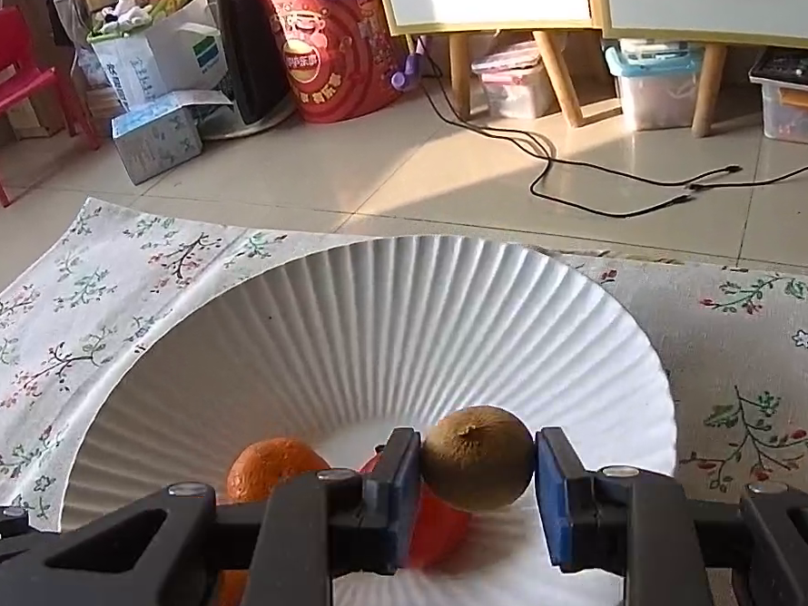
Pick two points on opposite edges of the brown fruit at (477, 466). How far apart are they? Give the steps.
Physical size: about 2.3 cm
Endpoints: (477, 406), (477, 511)
Apparent size = 511 - 406 = 105 px
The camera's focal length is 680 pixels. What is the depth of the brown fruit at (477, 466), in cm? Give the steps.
Distance from the camera = focal length * physical size / apparent size = 680 * 2.3 / 105 = 14.9 cm
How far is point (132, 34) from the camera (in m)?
1.32
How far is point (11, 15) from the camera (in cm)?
150.2
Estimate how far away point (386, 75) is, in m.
1.33
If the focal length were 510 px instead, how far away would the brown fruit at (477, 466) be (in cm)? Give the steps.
Distance from the camera = focal length * physical size / apparent size = 510 * 2.3 / 105 = 11.2 cm
